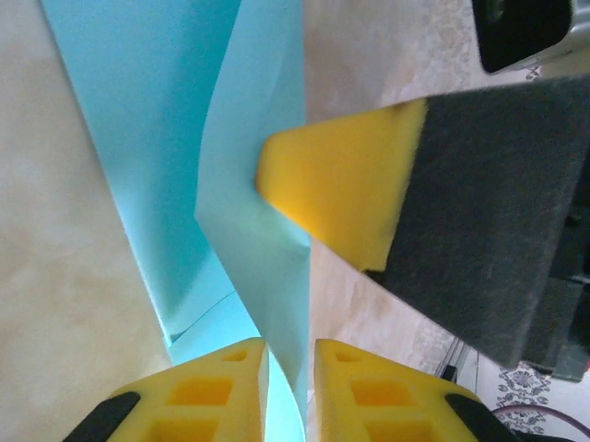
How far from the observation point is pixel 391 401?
0.242 feet

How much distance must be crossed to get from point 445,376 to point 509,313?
16.25 inches

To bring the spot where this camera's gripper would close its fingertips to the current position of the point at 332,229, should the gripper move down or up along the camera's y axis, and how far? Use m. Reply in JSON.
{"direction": "up", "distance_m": 0.033}

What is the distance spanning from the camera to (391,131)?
6.6 centimetres

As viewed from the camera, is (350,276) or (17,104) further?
(350,276)

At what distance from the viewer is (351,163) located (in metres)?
0.071

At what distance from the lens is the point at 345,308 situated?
184 mm

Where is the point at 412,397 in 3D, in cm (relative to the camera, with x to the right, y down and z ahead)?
(2.3, 3.2, 6.6)

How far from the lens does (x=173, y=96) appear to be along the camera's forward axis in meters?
0.092

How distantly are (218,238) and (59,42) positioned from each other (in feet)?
0.171

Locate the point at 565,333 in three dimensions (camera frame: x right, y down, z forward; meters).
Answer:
(0.058, 0.023, 0.075)

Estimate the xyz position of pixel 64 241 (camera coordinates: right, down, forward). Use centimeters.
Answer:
(-4.6, 0.4, 7.5)

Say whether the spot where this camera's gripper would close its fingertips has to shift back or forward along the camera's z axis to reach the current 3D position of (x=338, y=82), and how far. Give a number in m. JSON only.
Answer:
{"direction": "forward", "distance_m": 0.064}

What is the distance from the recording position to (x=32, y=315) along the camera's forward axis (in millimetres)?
71

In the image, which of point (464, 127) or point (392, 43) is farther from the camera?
point (392, 43)

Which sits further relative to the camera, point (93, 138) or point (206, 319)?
point (206, 319)

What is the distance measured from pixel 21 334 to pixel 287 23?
0.370ft

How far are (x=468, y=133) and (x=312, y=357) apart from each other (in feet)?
0.414

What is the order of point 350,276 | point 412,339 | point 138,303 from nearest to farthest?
point 138,303 < point 350,276 < point 412,339

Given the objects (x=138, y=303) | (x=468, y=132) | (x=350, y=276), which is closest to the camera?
(x=468, y=132)

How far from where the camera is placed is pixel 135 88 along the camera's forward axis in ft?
0.274

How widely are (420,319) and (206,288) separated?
24.2cm

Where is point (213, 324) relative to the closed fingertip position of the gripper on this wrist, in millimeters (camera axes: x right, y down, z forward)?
(-24, -4, 17)

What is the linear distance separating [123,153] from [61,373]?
0.163 feet

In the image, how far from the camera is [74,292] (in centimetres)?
7.7

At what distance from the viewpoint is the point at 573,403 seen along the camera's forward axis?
1.810ft

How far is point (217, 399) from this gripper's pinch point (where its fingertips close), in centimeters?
2.6
